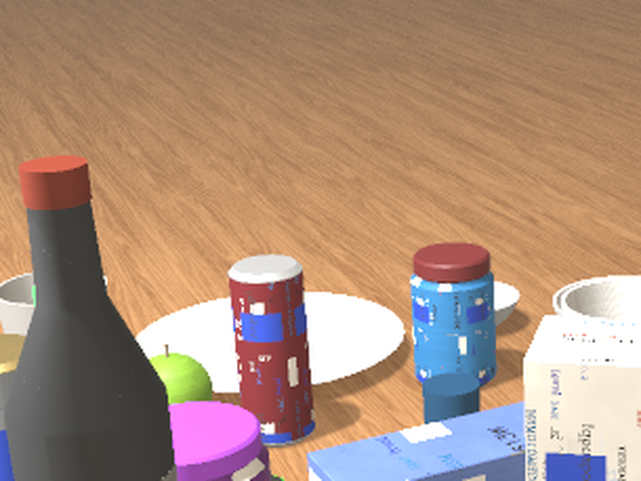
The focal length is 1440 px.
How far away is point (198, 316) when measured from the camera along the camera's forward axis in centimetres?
129.4

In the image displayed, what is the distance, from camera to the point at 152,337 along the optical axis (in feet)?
4.09

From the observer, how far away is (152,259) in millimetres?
1508

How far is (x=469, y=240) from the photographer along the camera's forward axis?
1499 millimetres

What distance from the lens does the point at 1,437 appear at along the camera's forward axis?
3.043 ft
